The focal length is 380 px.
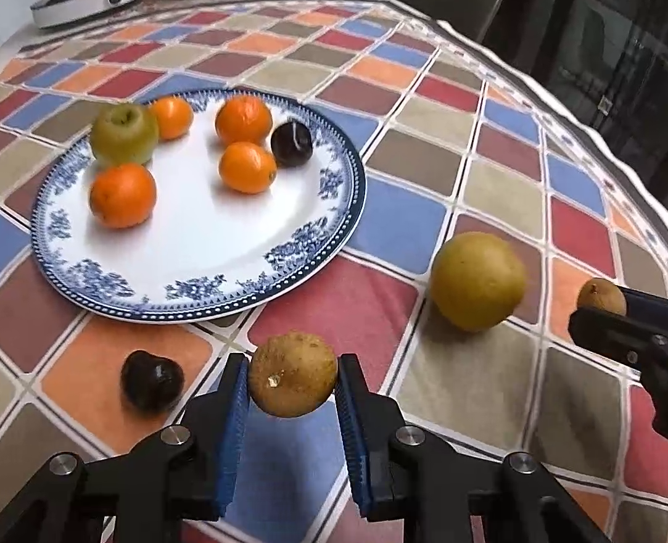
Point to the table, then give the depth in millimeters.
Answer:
(420,195), 247 millimeters

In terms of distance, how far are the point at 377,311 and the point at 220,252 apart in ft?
0.286

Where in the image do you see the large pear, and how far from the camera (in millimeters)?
(477,281), 160 millimeters

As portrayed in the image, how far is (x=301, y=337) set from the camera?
0.112 m

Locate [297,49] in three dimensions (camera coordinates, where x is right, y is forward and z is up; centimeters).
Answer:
(-3.7, 38.8, 26.0)

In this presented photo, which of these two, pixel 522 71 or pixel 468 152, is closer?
pixel 468 152

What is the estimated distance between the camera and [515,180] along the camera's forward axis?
27.9cm

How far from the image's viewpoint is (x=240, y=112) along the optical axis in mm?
231

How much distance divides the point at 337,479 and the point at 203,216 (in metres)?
0.156

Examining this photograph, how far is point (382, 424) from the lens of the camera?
8.8 centimetres

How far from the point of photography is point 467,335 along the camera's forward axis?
0.613ft

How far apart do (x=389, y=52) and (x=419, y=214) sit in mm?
298

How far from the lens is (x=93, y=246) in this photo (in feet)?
0.592

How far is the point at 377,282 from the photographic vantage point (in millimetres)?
199

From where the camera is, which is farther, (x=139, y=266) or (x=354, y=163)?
(x=354, y=163)

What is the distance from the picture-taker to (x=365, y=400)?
0.319ft

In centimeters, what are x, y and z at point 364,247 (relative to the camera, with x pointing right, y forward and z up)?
(1.7, 21.3, 1.3)

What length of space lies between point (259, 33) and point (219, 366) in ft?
1.438

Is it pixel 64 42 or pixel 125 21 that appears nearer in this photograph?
pixel 64 42
